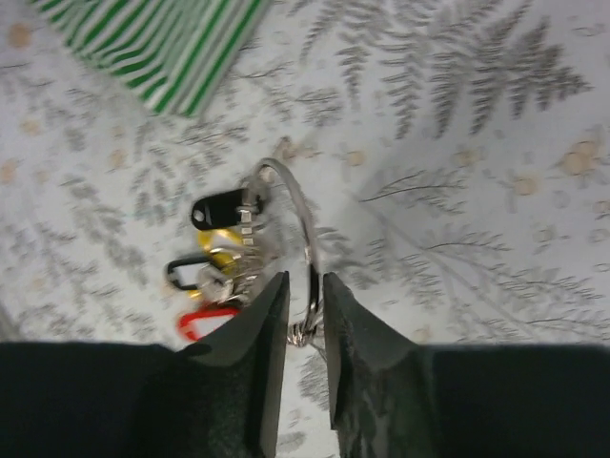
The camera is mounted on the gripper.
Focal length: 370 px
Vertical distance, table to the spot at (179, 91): 19 millimeters
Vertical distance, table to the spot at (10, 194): 0 millimeters
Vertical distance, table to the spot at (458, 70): 0 millimeters
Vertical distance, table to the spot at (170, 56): 21 millimeters
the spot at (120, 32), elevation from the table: 24 millimeters
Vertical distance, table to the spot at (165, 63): 22 millimeters
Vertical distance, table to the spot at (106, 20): 24 millimeters
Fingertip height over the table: 74 millimeters
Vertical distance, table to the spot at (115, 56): 27 millimeters
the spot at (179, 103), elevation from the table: 16 millimeters
